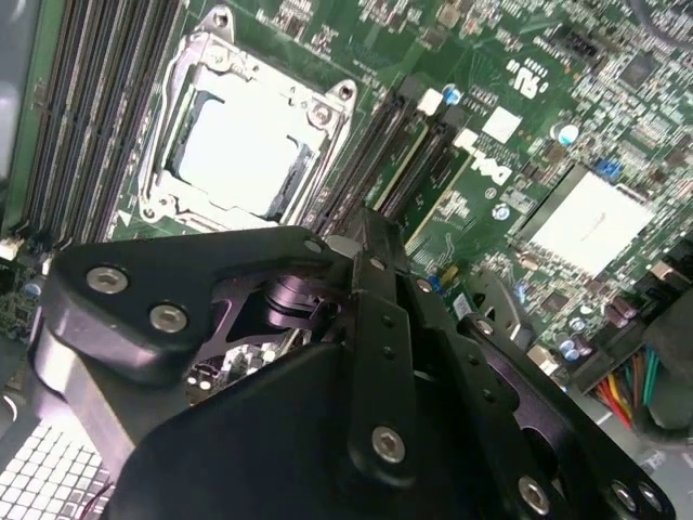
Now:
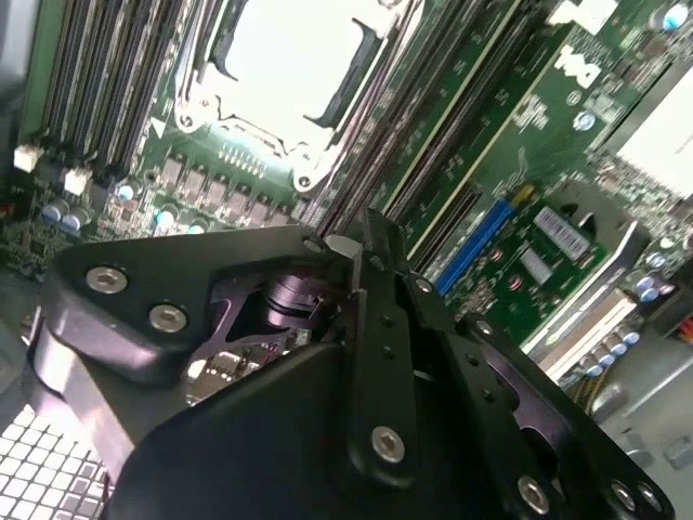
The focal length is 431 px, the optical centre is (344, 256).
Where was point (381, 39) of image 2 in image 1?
[314, 151]
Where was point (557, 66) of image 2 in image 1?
[473, 167]
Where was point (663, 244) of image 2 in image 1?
[582, 310]
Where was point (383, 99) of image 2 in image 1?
[321, 195]
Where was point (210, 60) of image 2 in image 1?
[166, 167]
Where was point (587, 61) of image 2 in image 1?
[499, 164]
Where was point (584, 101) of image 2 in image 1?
[500, 195]
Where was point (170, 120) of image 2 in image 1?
[135, 212]
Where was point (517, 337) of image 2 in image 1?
hidden
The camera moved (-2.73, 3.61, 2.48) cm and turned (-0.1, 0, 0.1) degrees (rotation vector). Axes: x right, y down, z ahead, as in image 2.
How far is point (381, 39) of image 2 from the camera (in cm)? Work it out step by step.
In image 1: (314, 151)
Lens distortion: small
Corrected for the turn = (314, 151) rotated by (0.1, 0, -0.1) degrees = (314, 150)
Parallax in y = 150 - 39 = 111 px
Pixels from centre = 150 - 256 = -106 px
Depth = (focal length * move down - pixels from centre * move ahead) / parallax = (431 * 3.61 - (-106) * 2.48) / 111 = (1555.91 - (-262.88)) / 111 = 1818.79 / 111 = 16.4 cm
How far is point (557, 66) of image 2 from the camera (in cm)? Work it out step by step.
In image 1: (473, 167)
Lens distortion: small
Corrected for the turn = (473, 167) rotated by (0.1, 0, -0.1) degrees = (473, 166)
Parallax in y = 166 - 66 = 100 px
Pixels from centre = 166 - 256 = -90 px
Depth = (focal length * move down - pixels from centre * move ahead) / parallax = (431 * 3.61 - (-90) * 2.48) / 100 = (1555.91 - (-223.2)) / 100 = 1779.11 / 100 = 17.8 cm
